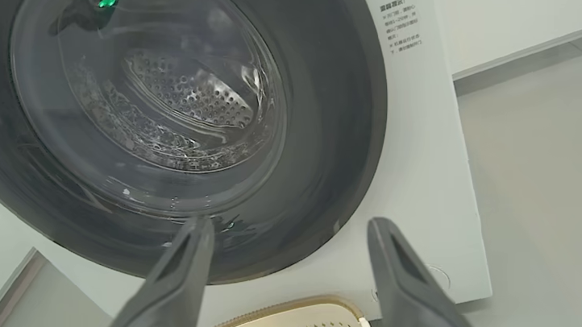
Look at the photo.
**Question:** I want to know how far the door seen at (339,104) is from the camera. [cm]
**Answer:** The camera is separated from the door seen at (339,104) by 37.1 centimetres.

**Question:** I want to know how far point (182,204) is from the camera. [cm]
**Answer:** Seen from the camera, point (182,204) lies at a depth of 49.3 centimetres.

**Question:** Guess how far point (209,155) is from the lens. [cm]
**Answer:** From the lens, point (209,155) is about 46.8 centimetres away.

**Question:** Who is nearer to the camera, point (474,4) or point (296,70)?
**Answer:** Measured from the camera, the closer of point (474,4) and point (296,70) is point (296,70).

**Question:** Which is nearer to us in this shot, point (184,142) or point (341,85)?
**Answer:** Of point (184,142) and point (341,85), the camera is closer to point (341,85).

